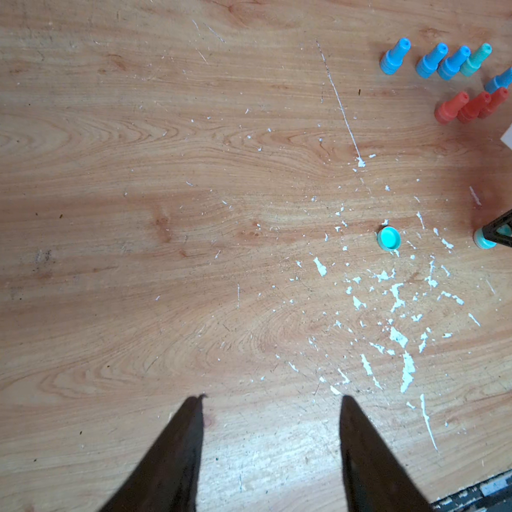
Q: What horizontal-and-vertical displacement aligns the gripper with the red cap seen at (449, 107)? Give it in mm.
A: Right 249mm; up 71mm.
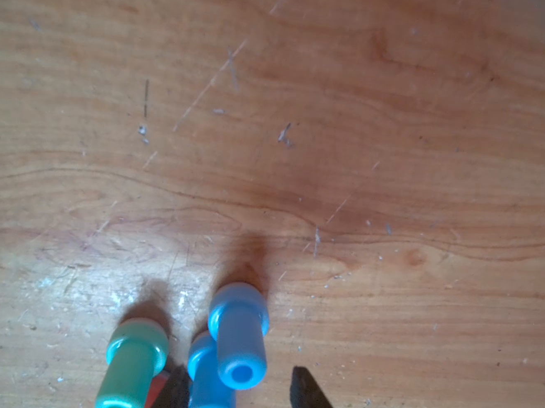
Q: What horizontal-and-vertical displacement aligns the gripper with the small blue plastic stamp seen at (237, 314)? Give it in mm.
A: Left 3mm; up 11mm.
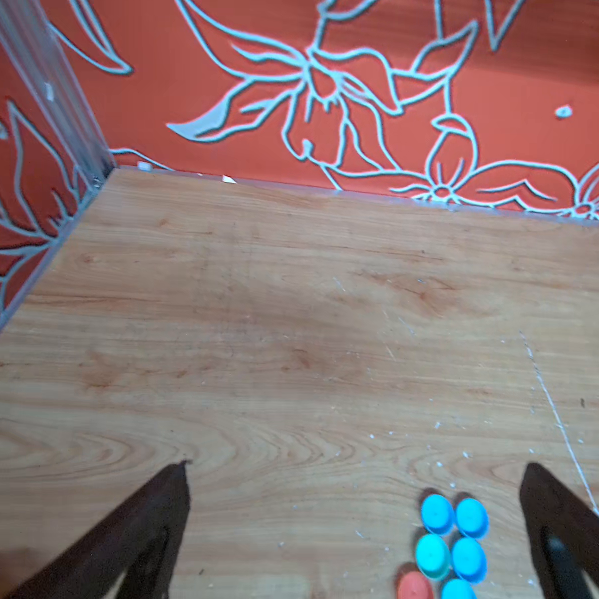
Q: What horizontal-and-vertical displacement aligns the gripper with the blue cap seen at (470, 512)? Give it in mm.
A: Right 100mm; down 191mm.
